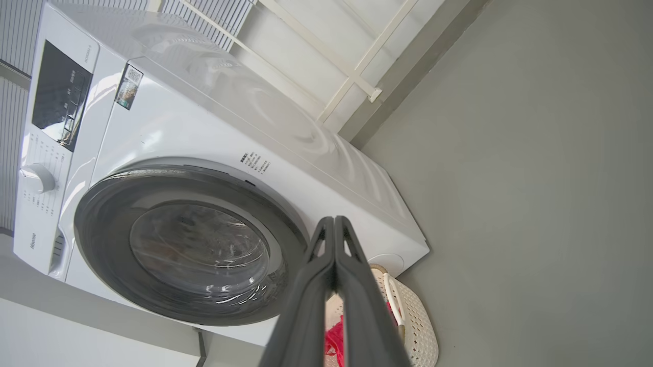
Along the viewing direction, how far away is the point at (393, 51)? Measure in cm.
About 128.3 cm.

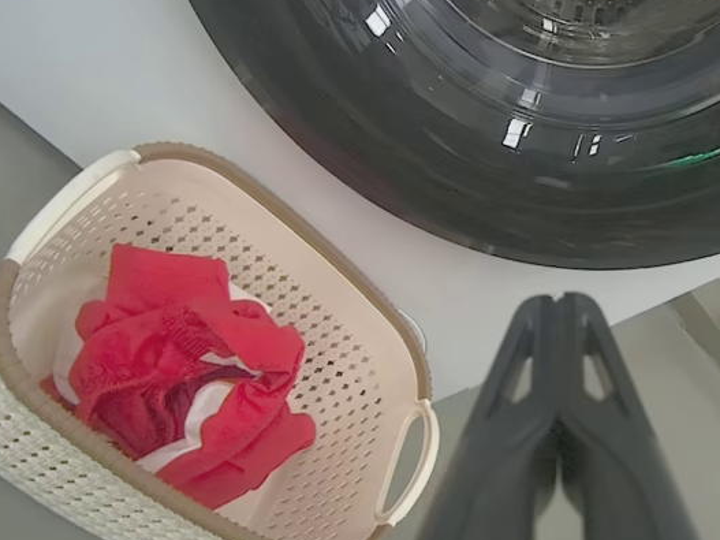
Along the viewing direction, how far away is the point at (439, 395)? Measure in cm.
About 62.4 cm.

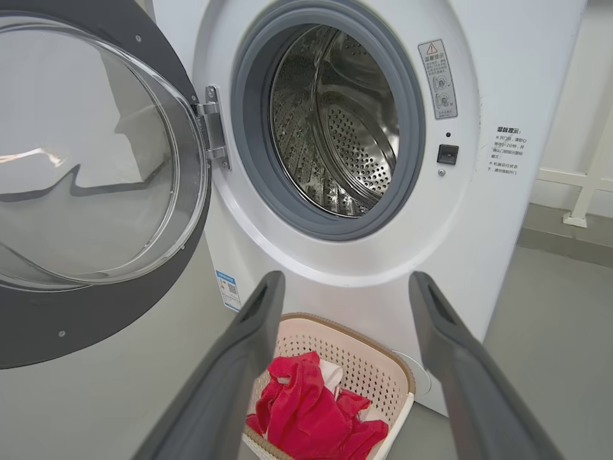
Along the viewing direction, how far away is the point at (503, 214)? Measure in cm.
About 32.9 cm.

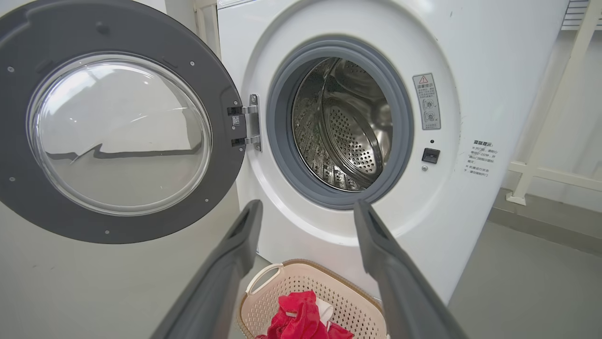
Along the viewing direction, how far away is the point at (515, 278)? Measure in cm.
About 73.0 cm.

